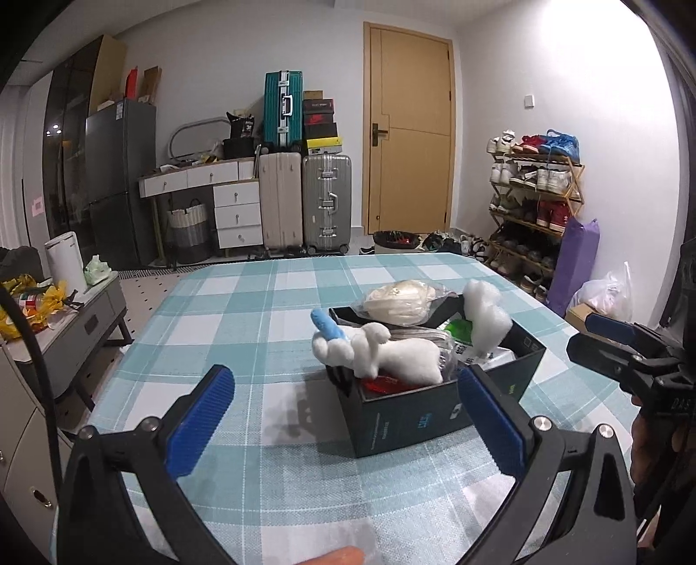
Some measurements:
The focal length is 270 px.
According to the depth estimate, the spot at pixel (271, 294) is 17 in from the camera.
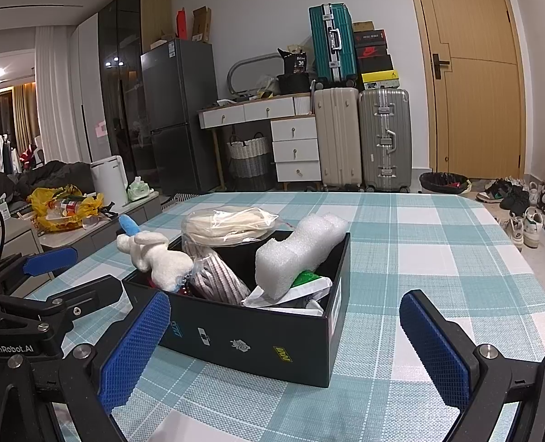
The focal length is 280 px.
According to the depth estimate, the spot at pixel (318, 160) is 78 in from the camera.
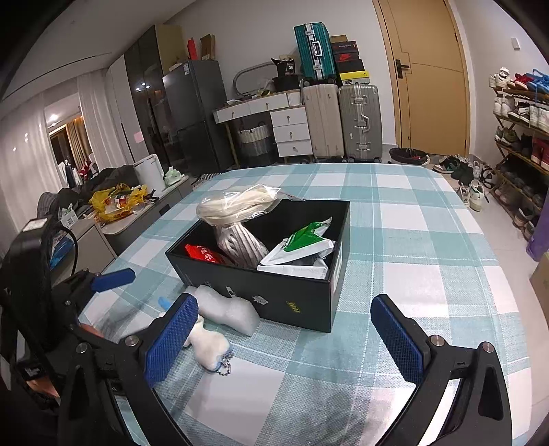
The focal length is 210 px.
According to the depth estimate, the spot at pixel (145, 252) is 14 in from the camera.
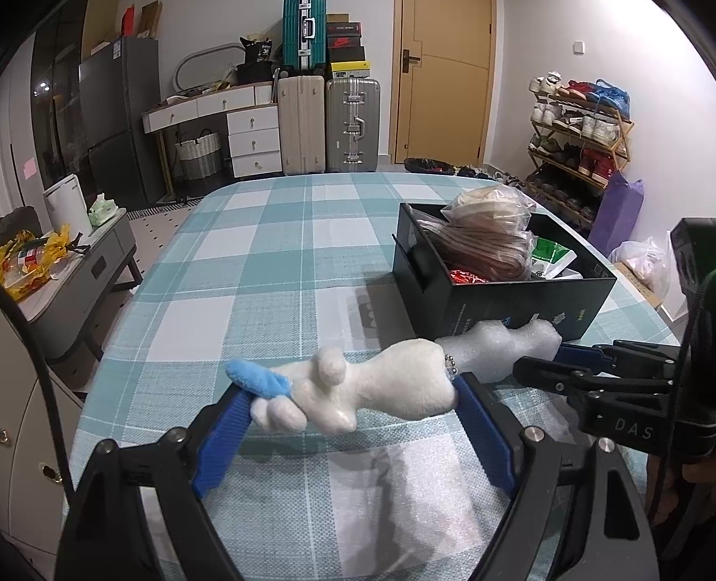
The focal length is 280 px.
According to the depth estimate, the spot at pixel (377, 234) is 14 in from the camera.
